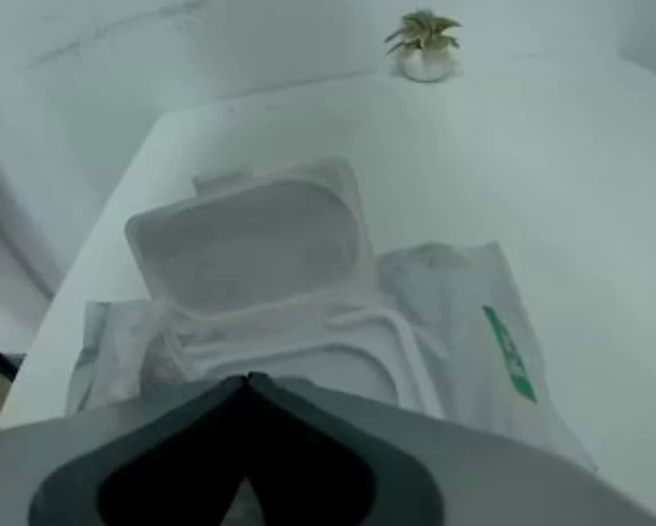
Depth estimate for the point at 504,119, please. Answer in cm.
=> 32 cm
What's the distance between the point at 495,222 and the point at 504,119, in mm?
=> 163 mm
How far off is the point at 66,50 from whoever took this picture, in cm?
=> 31 cm
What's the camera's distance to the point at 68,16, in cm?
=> 28 cm
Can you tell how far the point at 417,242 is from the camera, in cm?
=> 22 cm
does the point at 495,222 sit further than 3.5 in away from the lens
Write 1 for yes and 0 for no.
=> 1
